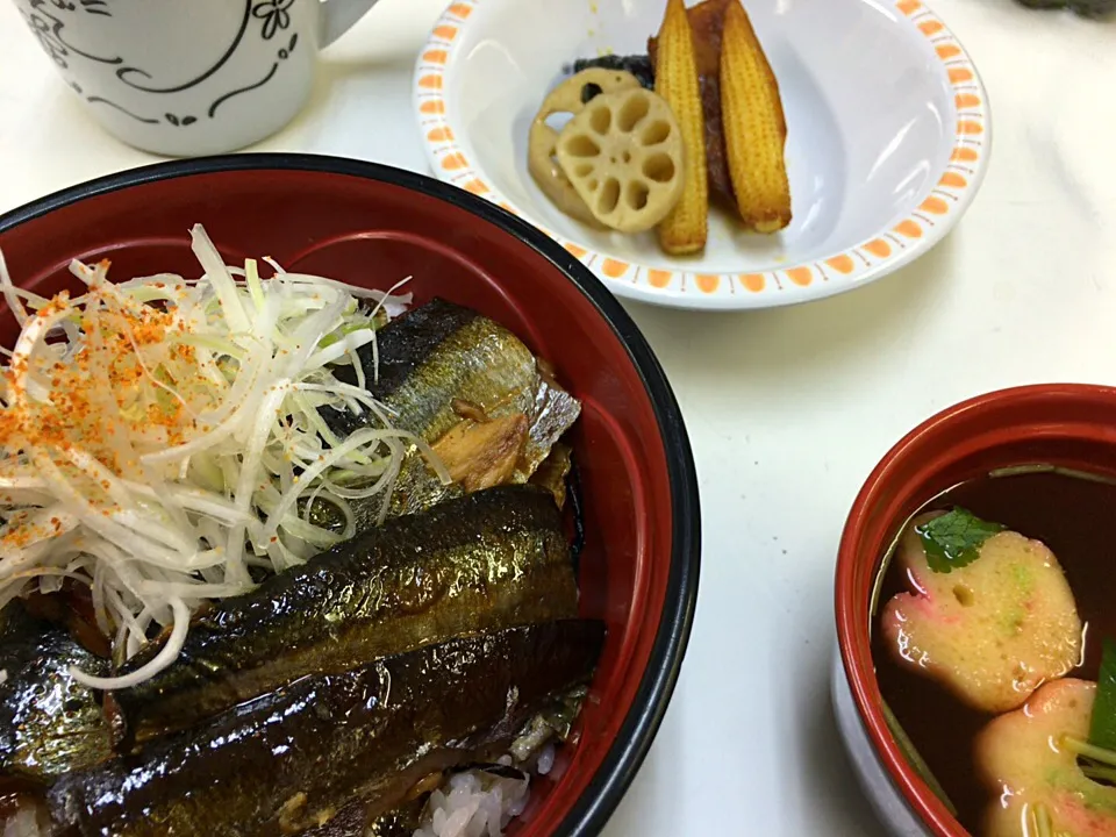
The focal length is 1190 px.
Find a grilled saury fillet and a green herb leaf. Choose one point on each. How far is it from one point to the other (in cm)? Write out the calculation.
Grilled saury fillet: at (364, 607), depth ≈ 23.8 cm
Green herb leaf: at (954, 538), depth ≈ 26.5 cm
Difference across the image ≈ 12.7 cm
Depth difference = 26.5 - 23.8 = 2.7 cm
Straight-line distance = √(difference across the image² + depth difference²) = √(12.7² + 2.7²) = 13.0 cm
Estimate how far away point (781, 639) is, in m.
0.288
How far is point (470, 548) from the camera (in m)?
0.247
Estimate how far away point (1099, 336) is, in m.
0.352
